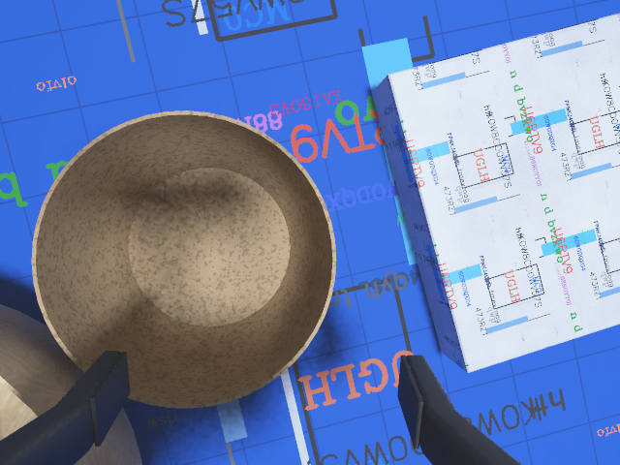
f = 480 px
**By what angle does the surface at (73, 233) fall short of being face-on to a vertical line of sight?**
85°

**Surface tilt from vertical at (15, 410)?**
90°

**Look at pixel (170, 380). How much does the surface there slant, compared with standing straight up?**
4°

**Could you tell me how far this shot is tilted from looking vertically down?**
6°

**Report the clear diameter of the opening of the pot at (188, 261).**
11.4 cm

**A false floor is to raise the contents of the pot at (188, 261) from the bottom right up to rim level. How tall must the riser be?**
7.6 cm

